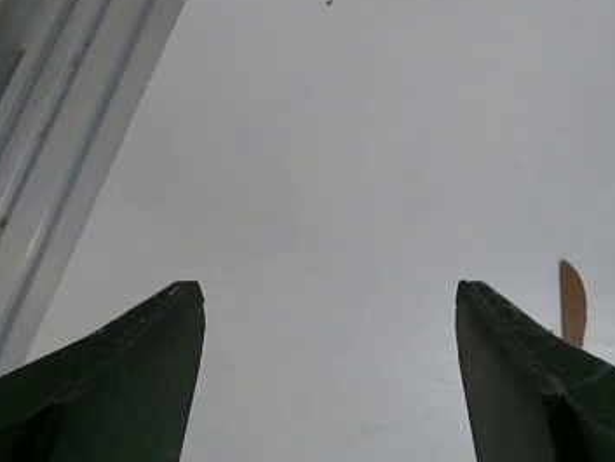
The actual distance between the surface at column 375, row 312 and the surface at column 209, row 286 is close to 10.1 cm.
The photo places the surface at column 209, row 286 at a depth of 41.5 cm.
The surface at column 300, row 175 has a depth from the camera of 43.7 cm.
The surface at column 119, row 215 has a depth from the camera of 42.8 cm.
